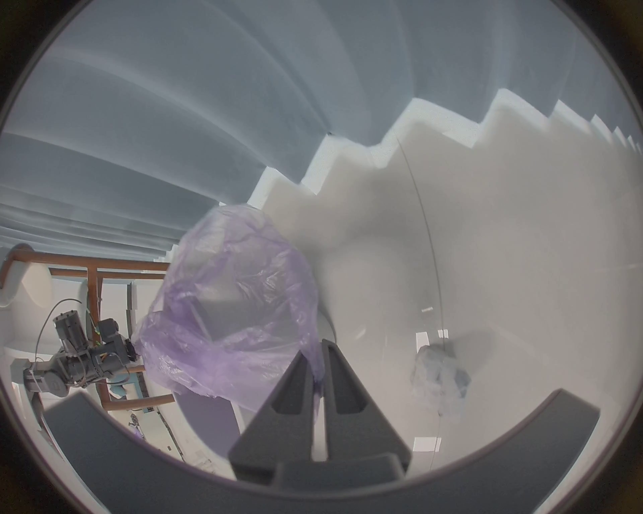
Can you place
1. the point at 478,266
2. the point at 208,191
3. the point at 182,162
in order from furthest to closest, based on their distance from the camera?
the point at 208,191
the point at 182,162
the point at 478,266

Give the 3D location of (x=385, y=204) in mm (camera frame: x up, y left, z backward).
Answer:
(95, -115, -288)

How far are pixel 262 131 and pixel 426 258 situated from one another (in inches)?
12.85

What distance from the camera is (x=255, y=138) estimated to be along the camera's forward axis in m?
0.225

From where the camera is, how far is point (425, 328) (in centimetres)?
24.2

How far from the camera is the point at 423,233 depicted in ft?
0.836

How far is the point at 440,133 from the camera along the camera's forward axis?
9.29 inches

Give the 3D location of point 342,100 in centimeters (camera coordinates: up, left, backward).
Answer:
(21.9, -2.9, -18.9)

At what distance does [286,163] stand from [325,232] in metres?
0.152

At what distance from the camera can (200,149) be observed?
0.274 meters

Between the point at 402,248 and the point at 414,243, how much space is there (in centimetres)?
2.2

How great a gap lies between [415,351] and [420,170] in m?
0.309

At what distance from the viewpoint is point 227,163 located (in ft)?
1.100

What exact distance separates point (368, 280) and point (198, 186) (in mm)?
409

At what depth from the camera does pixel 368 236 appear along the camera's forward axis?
0.990 ft

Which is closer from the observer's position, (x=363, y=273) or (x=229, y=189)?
(x=363, y=273)

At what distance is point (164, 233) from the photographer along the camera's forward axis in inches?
19.53

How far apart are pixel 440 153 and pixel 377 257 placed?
0.725ft

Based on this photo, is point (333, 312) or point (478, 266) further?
point (333, 312)

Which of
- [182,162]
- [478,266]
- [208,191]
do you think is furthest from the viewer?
[208,191]

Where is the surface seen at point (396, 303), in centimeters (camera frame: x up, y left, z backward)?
(-7.4, -12.6, -27.0)

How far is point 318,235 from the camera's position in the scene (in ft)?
1.152

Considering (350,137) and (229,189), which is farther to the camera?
(229,189)
